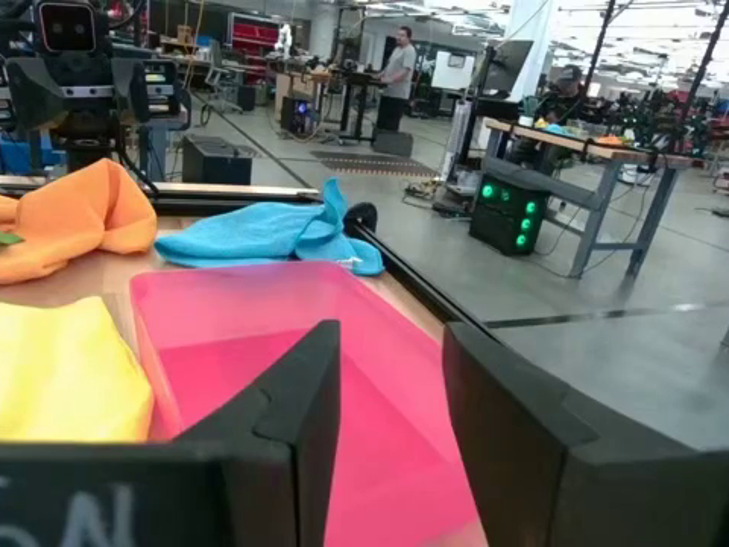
**Question:** From the fingertips, how far forward (along the gripper axis) is the yellow towel @ column 26, row 373? No need to be exact. Reply in plain English.
**Answer:** Approx. 0.21 m.

**Question:** alignment move for the yellow towel @ column 26, row 373? No need to be exact. Reply in plain English.
**Answer:** Move 0.24 m to the left and 0.14 m down.

